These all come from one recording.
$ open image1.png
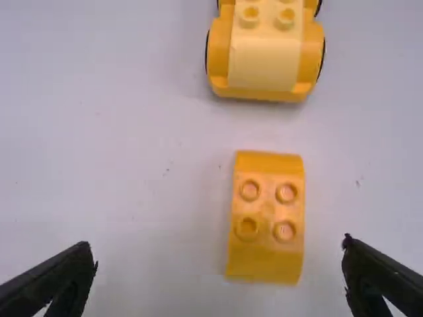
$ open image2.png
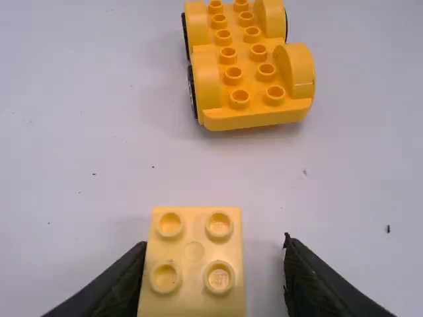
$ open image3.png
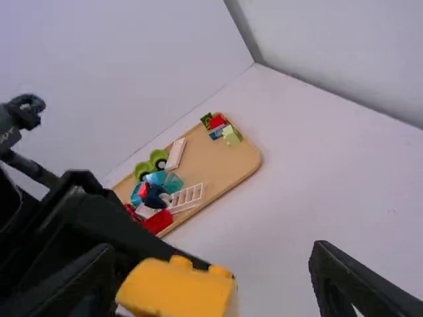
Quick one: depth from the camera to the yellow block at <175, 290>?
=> The photo places the yellow block at <175, 290> at a depth of 76 mm.
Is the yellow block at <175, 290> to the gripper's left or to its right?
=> To line up with the yellow block at <175, 290>, the gripper must shift left.
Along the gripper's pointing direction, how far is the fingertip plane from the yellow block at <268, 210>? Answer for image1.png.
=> In the gripper's forward direction, the gap from the tips to the yellow block at <268, 210> measures 20 mm.
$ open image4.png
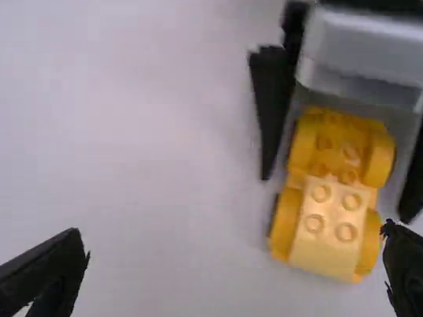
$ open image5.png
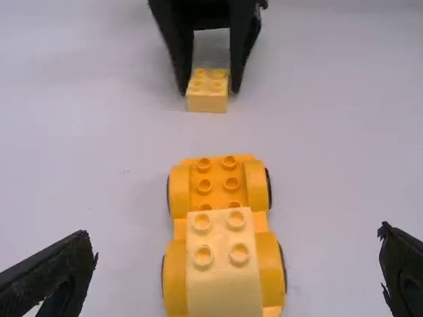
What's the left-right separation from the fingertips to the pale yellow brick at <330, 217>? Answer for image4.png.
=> For the fingers to line up with the pale yellow brick at <330, 217>, the hand should shift 50 mm to the right.
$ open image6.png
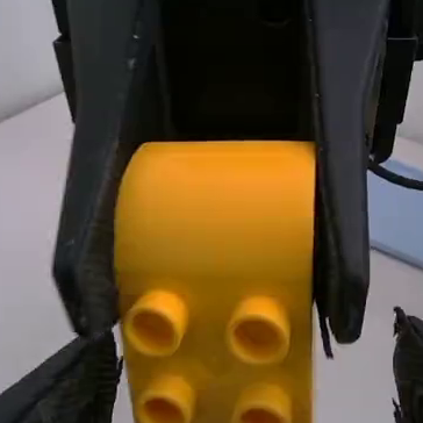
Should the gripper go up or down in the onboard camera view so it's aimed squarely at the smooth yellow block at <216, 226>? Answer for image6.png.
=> In my own camera frame, to point at the smooth yellow block at <216, 226> I have to go up.
